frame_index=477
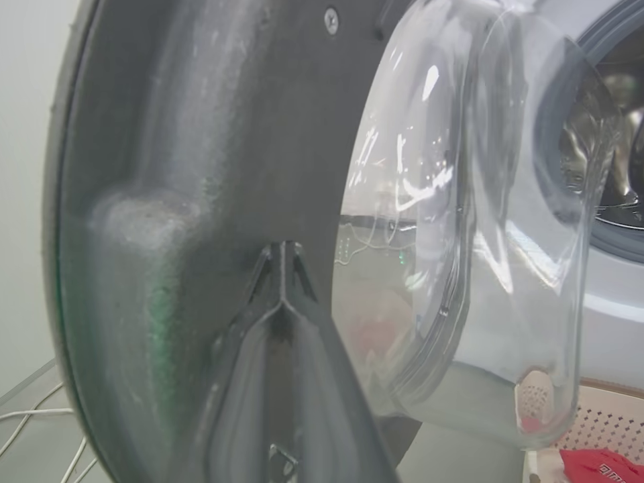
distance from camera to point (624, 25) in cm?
36.3 cm
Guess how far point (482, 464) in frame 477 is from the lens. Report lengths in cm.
55.9 cm
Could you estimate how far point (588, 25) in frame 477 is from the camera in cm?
37.5 cm
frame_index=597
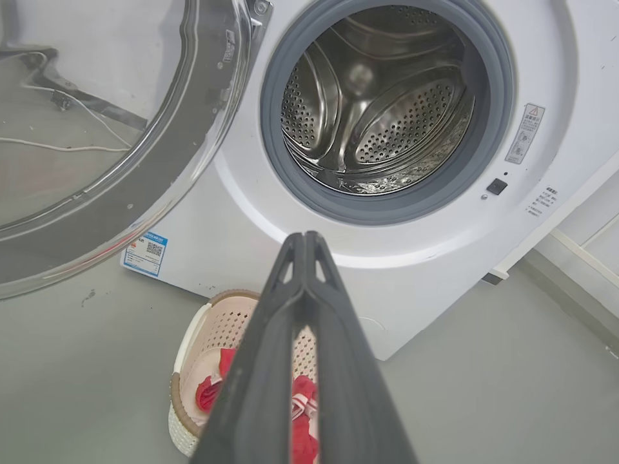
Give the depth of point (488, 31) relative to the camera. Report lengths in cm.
36.6 cm
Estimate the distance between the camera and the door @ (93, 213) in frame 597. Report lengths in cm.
30.5 cm
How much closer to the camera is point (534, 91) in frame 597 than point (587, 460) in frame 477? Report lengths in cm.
9.4 cm
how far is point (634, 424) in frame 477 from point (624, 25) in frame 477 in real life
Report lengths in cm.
53.1 cm
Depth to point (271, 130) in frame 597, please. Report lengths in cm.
46.8 cm
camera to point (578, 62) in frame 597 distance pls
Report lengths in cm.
36.5 cm
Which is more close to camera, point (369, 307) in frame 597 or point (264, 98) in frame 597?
point (264, 98) in frame 597
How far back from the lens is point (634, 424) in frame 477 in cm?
50.3 cm
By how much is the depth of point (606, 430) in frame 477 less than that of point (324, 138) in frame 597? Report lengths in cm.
33.3 cm
